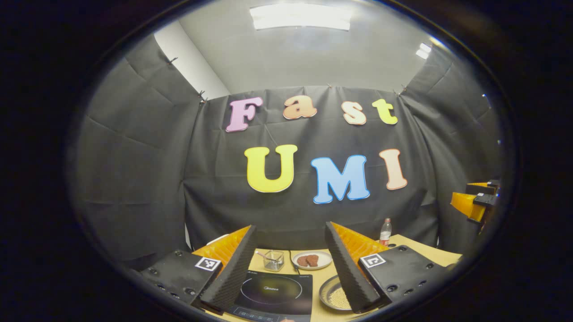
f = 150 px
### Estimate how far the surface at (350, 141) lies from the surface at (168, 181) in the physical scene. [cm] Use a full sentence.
A straight line from the surface at (168, 181) to the surface at (350, 141) would be 134.9 centimeters long.

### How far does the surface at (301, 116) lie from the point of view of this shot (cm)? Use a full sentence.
The distance between the lens and the surface at (301, 116) is 103.8 centimeters.

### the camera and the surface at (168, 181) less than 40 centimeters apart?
no

